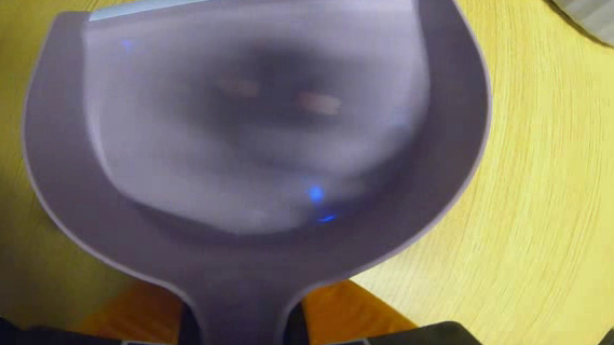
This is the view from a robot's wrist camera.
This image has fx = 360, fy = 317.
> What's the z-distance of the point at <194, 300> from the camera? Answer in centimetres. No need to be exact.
10 centimetres from the camera.
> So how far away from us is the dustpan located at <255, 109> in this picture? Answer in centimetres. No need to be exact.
I'd estimate 14 centimetres.
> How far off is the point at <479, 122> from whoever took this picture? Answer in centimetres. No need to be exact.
That's 11 centimetres.
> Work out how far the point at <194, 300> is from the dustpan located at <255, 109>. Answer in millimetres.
Estimated: 91 millimetres.
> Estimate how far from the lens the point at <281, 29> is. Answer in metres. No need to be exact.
About 0.14 metres.
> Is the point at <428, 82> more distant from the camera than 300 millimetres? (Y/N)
N
